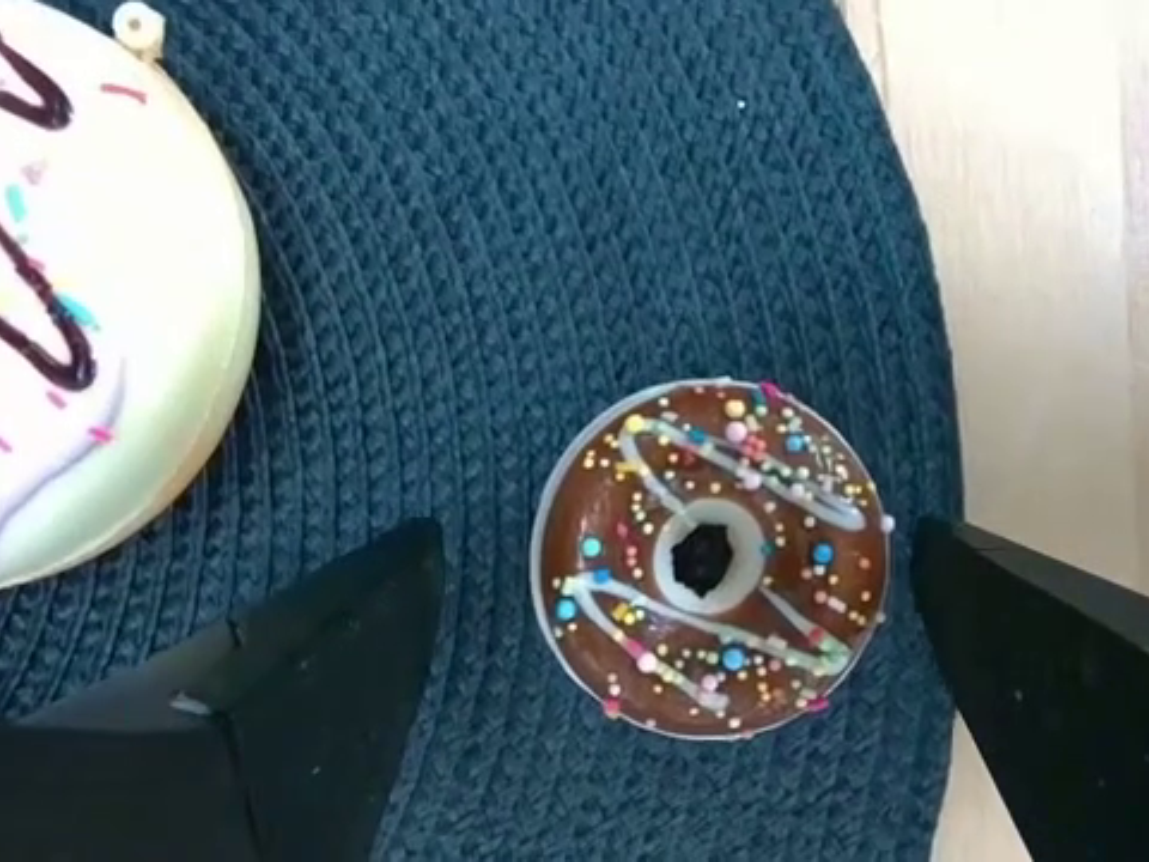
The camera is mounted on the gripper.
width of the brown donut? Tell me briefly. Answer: A grasp on the brown donut requires a jaw opening of about 4.6 centimetres.
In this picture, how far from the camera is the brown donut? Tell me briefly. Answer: The estimated depth of the brown donut from the camera is 10.4 centimetres.
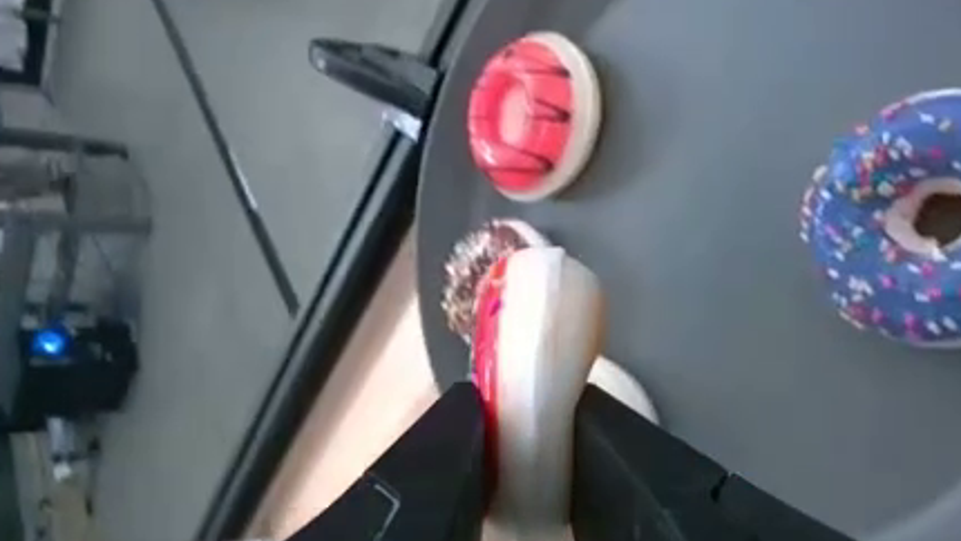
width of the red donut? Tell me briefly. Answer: A grasp on the red donut requires a jaw opening of about 4.6 centimetres.
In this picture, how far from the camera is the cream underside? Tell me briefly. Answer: The estimated depth of the cream underside from the camera is 9.8 centimetres.
